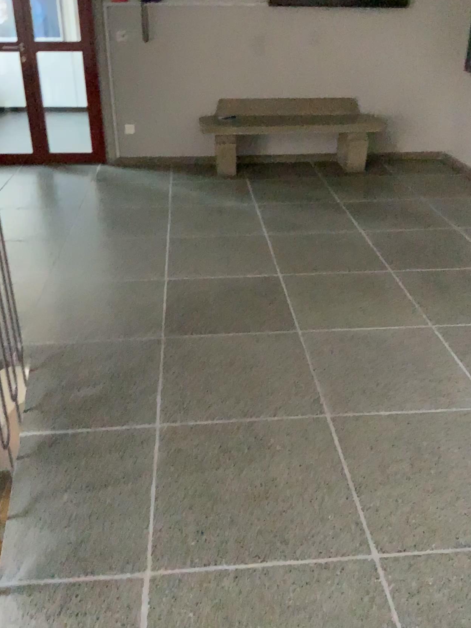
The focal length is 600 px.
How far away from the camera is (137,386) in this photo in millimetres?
2636

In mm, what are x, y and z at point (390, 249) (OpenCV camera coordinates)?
(1029, -426, 3986)

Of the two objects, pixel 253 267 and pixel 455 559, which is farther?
pixel 253 267

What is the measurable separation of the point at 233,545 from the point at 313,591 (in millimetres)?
278

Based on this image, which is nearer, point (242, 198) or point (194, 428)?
point (194, 428)

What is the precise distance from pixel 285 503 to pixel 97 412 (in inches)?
34.6

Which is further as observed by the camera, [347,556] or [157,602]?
[347,556]

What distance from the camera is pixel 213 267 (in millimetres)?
3742

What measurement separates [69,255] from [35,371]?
130 centimetres

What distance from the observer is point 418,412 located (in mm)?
2475

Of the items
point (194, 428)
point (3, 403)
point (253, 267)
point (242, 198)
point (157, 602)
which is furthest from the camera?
point (242, 198)

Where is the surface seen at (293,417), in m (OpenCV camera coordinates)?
(0.23, 0.42, 2.44)

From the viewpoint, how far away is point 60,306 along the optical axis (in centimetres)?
328

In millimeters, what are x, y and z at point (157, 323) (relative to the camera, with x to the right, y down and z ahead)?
(-403, 50, 3122)

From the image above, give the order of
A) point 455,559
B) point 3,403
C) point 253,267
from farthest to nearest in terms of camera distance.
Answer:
point 253,267 → point 3,403 → point 455,559

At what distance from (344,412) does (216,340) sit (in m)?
0.77

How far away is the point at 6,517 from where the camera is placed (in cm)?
199

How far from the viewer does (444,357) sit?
2.84m

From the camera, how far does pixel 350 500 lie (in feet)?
6.74

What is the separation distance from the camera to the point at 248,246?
402cm

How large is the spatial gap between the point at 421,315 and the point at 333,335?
54cm

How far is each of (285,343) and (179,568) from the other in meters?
1.35

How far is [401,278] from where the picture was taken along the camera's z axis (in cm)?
360
